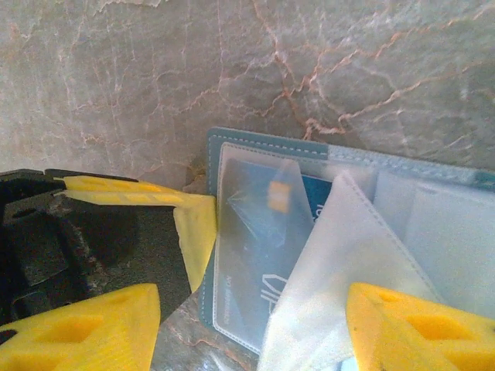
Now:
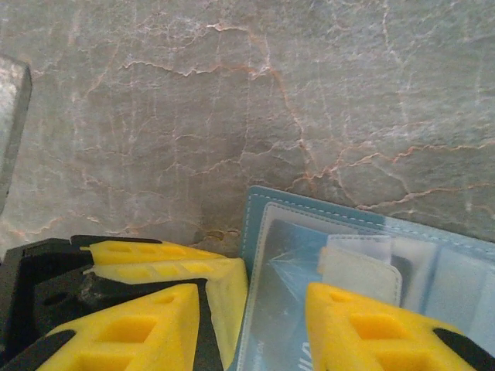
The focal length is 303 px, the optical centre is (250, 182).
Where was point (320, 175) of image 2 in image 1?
[299, 89]
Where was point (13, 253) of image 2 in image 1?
moved
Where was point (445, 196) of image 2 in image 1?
[436, 86]
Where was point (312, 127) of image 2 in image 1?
[286, 34]
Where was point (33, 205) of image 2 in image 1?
hidden
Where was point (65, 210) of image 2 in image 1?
hidden
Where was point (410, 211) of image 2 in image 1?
[397, 111]
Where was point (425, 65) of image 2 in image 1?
out of view
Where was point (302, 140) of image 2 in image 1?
[277, 52]
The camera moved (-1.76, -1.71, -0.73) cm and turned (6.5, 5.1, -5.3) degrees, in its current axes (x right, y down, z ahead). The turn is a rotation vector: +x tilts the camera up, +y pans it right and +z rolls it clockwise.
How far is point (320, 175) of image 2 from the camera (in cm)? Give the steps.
Same point in image 1: (299, 89)
Lens distortion: small
Corrected for the turn = (299, 89) rotated by (-6.5, -5.1, 5.3) degrees = (277, 130)
Disparity in y = 130 − 175 = -45 px
Pixels from centre = 130 − 182 = -52 px
Depth = (focal length × move down − pixels from centre × move ahead) ÷ disparity = (303 × (-1.71) − (-52) × (-0.73)) ÷ (-45) = (-518.13 − 37.96) ÷ (-45) = -556.09 ÷ (-45) = 12.4 cm
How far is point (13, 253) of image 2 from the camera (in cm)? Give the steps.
Same point in image 1: it moved, so can't triangulate
Estimated depth ≈ 10.6 cm
